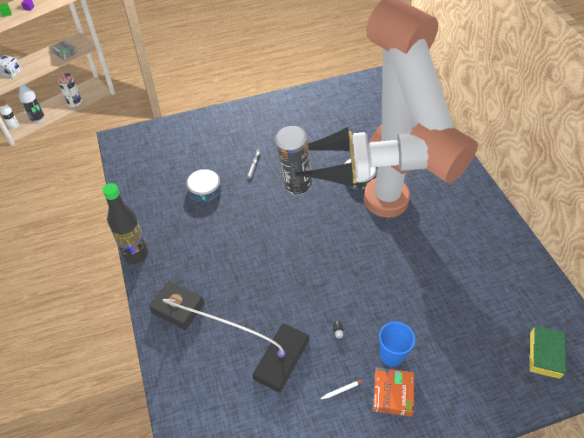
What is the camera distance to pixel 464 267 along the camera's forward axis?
130.8cm

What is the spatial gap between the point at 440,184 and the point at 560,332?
45.8cm

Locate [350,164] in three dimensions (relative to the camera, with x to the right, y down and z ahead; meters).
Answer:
(0.099, -0.092, 0.977)

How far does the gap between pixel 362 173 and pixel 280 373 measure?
16.98 inches

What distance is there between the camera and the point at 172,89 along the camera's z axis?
105.29 inches

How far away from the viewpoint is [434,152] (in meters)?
0.958

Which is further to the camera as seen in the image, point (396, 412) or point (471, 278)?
point (471, 278)

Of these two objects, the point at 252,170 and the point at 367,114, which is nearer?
the point at 252,170

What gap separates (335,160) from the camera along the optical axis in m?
1.516

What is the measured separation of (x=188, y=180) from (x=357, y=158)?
589mm

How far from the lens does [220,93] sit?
2.655 meters

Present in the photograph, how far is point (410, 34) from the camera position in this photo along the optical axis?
3.131ft

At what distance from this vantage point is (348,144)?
40.20 inches

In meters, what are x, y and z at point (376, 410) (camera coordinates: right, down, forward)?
(0.162, 0.366, 1.101)

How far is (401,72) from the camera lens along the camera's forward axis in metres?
0.986

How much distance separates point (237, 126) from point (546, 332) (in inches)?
36.55
